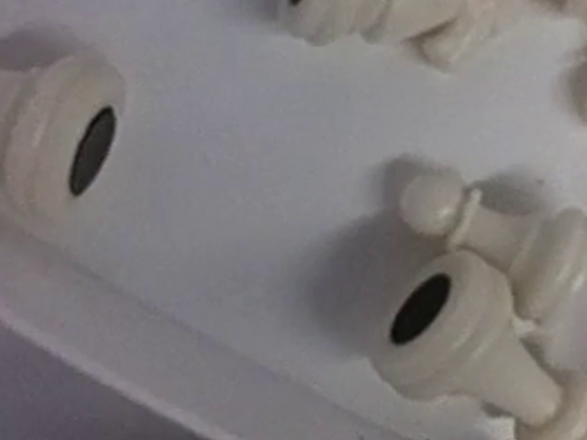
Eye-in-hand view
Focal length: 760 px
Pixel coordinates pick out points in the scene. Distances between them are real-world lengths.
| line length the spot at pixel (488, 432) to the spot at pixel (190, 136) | 2.2 in |
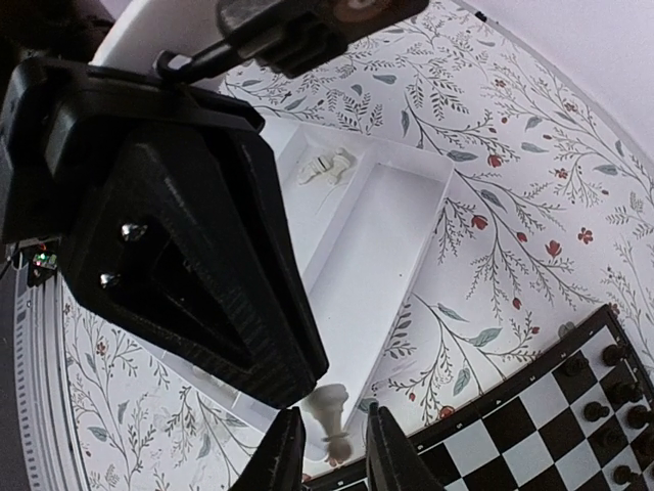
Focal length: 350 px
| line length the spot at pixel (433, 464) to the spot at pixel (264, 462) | 7.8 in |
